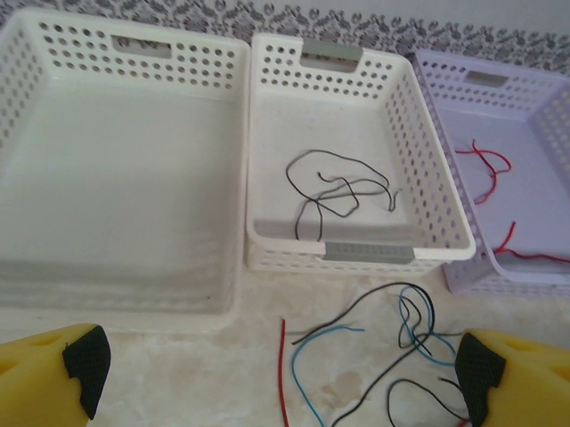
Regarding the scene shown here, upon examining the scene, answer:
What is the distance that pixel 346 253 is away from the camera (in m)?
0.29

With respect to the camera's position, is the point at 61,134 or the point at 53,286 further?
the point at 61,134

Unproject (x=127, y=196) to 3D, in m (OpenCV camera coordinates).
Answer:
(-0.160, -0.021, 0.370)

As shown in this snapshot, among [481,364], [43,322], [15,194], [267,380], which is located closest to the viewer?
[481,364]

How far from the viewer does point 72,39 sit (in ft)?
1.31

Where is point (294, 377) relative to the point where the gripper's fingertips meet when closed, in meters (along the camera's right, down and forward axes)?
(0.013, 0.108, 0.214)

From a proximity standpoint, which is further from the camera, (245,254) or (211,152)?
(211,152)

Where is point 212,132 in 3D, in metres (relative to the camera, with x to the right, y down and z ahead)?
(-0.083, -0.104, 0.436)

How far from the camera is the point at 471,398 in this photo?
8.8 cm

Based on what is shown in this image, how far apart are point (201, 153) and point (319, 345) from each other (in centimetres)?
25.1

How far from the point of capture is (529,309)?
389mm

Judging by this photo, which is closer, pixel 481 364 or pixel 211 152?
pixel 481 364

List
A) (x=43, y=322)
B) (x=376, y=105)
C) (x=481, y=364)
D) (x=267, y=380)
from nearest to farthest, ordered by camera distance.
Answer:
(x=481, y=364) < (x=43, y=322) < (x=267, y=380) < (x=376, y=105)

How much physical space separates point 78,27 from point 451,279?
499 millimetres

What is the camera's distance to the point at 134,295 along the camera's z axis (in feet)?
1.04

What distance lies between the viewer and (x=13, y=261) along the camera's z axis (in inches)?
12.38

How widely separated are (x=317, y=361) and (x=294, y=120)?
0.30 meters

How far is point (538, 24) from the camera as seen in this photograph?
0.52 m

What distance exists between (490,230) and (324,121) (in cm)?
25.6

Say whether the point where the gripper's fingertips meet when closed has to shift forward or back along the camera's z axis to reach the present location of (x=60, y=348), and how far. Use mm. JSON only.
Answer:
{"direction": "back", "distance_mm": 17}

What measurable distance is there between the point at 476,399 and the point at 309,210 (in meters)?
0.32

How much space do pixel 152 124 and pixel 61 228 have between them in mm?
161

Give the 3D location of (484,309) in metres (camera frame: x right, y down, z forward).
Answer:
(0.224, 0.101, 0.379)

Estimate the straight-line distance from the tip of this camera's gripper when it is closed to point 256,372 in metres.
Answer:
0.24

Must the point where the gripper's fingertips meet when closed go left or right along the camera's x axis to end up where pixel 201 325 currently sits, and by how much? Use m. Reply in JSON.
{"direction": "left", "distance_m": 0.054}

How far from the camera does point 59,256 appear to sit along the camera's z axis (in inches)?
12.77

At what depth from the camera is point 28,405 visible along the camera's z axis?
0.07 meters
